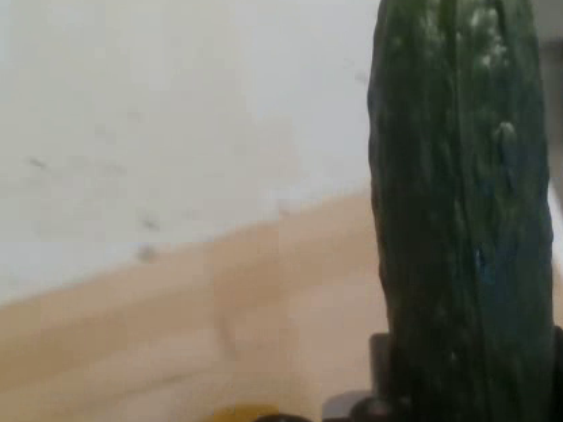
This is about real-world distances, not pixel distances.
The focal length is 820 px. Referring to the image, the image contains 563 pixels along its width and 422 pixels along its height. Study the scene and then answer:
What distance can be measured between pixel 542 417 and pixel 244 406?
0.270 m

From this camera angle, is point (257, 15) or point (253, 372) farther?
point (257, 15)

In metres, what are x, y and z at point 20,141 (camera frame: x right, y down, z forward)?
(-0.155, -0.041, 0.503)

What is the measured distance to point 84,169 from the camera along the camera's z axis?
0.495m

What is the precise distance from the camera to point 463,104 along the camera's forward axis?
138mm

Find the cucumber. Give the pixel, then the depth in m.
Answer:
[464,214], 0.140 m

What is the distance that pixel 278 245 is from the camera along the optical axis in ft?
1.514

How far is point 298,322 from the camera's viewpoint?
0.443 metres

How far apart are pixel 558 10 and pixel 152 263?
104.1cm

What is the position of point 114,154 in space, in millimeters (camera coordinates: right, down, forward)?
(-100, -33, 498)

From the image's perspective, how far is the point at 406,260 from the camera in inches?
5.78

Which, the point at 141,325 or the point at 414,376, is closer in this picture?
the point at 414,376

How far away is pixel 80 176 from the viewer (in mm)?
494

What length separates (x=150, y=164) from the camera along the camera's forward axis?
1.622ft

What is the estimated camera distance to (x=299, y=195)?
48.0 cm

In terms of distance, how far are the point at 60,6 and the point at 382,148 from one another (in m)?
0.435

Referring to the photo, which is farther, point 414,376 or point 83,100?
point 83,100
